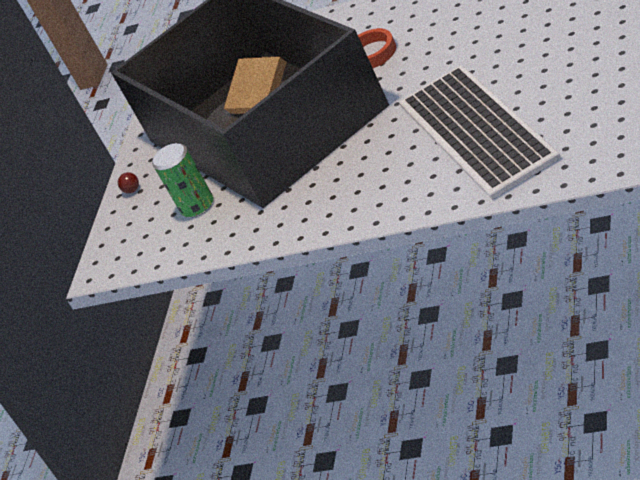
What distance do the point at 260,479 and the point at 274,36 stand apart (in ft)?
2.834

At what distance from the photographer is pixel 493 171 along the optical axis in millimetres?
2564

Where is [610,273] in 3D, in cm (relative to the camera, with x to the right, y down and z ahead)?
(58.0, 6.7, 320.1)

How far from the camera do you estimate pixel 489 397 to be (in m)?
3.078

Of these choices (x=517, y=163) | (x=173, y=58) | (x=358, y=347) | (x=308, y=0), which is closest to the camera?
(x=517, y=163)

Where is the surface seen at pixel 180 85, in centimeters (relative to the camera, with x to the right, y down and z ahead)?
(-26.5, -29.3, 304.5)

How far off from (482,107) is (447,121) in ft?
0.207

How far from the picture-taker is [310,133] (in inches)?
108.77

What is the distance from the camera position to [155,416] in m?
3.411

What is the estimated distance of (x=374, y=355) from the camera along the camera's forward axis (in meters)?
3.289

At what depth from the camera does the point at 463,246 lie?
343.4 centimetres

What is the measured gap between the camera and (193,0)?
4.716m

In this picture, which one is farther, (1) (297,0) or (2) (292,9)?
(1) (297,0)

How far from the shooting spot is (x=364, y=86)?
2.796 meters

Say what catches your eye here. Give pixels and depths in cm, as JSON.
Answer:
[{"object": "box", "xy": [253, 82], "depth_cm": 292.1}, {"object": "keyboard", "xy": [479, 132], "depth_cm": 265.5}]

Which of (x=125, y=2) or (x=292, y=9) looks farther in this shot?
(x=125, y=2)

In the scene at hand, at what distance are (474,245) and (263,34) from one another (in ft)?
2.262

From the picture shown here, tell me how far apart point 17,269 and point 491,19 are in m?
1.024
